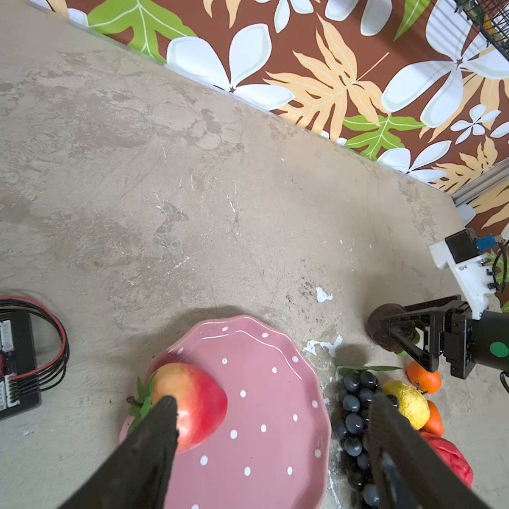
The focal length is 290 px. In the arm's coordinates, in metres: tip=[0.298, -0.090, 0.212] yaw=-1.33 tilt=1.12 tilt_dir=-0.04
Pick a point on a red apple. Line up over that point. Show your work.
Red apple: pixel (180, 380)
Where the gripper would land: (154, 436)
Offset right in the picture ≈ 0.000 m
Offset up in the picture ≈ 0.031 m
Picture right, in the arm's axes = (cos(yaw), sin(yaw)) = (cos(-1.33), sin(-1.33)) = (0.238, -0.971)
Picture up, in the arm's axes = (-sin(yaw), cos(yaw)) = (0.971, 0.238)
Move = offset right · picture right + offset up · picture up = 0.000 · (0.238, -0.971) + 0.031 · (0.971, 0.238) = (0.030, 0.007) m
Target = tip + move = (0.298, -0.090) + (0.030, 0.007) = (0.328, -0.083) m
Length of the move = √(0.030² + 0.007²) = 0.031 m
Lined up before the move (within 0.02 m)? 0.031 ≥ 0.02, so no
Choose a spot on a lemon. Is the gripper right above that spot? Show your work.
Lemon: pixel (415, 410)
Where the gripper would land: (154, 436)
Offset right in the picture ≈ 0.278 m
Offset up in the picture ≈ 0.025 m
Picture right, in the arm's axes = (cos(yaw), sin(yaw)) = (cos(-1.33), sin(-1.33)) = (0.238, -0.971)
Picture up, in the arm's axes = (-sin(yaw), cos(yaw)) = (0.971, 0.238)
Move = offset right · picture right + offset up · picture up = 0.278 · (0.238, -0.971) + 0.025 · (0.971, 0.238) = (0.090, -0.264) m
Target = tip + move = (0.298, -0.090) + (0.090, -0.264) = (0.388, -0.354) m
Length of the move = √(0.090² + (-0.264)²) = 0.279 m
Lined up (within 0.02 m)? 0.279 ≥ 0.02, so no
